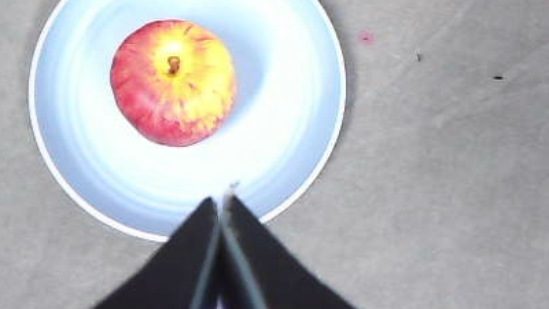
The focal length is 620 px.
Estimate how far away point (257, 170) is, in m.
0.399
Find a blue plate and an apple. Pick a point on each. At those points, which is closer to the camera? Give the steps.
Blue plate: at (140, 184), depth: about 39.4 cm
Apple: at (172, 74), depth: about 33.1 cm
Comparison: 33.1 < 39.4
Answer: apple
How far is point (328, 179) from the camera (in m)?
0.398
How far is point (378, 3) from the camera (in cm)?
42.6
